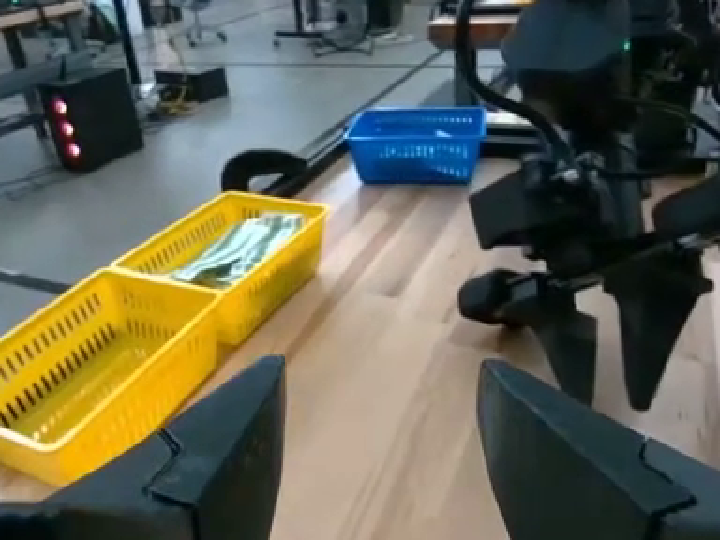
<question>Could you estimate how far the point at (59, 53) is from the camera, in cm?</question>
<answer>353.2 centimeters</answer>
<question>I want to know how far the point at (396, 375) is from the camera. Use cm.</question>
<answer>41.2 centimeters</answer>
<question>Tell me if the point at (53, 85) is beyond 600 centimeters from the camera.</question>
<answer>no</answer>
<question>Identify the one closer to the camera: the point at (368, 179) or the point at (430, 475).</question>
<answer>the point at (430, 475)</answer>
